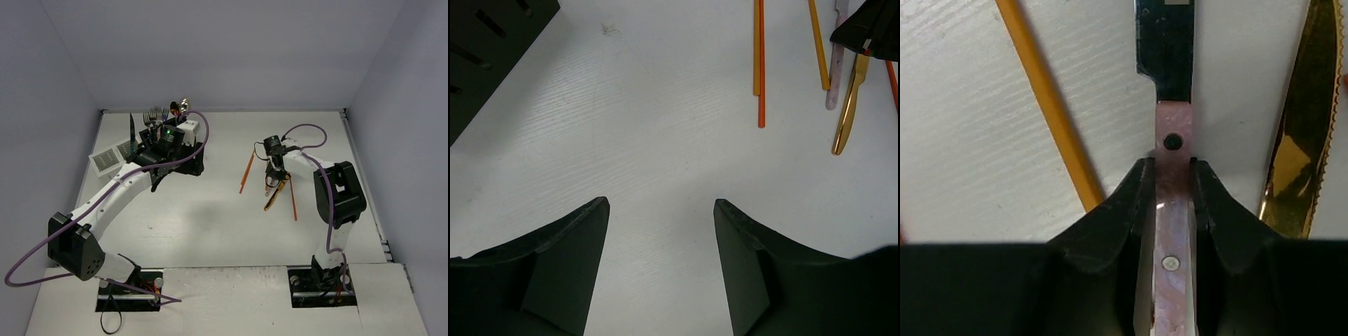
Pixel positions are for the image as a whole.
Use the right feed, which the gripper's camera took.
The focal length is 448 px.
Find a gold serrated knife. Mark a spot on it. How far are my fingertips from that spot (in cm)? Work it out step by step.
Where the fingertips would meet: at (1172, 170), depth: about 14.9 cm
Gold serrated knife: at (1305, 132), depth: about 14.0 cm
Ahead = object depth - fingertip depth = 14.0 - 14.9 = -0.9 cm
Right of the fingertips: about 4.2 cm
Down from the fingertips: about -1.3 cm
Straight-line distance = sqrt(ahead^2 + right^2 + down^2) = sqrt((-0.9)^2 + 4.2^2 + (-1.3)^2) = 4.5 cm
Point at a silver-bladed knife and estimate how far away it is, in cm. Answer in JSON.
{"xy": [1167, 8], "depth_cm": 13.0}
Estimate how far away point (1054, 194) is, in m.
0.153
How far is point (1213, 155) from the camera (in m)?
0.146
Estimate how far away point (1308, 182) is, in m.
0.145
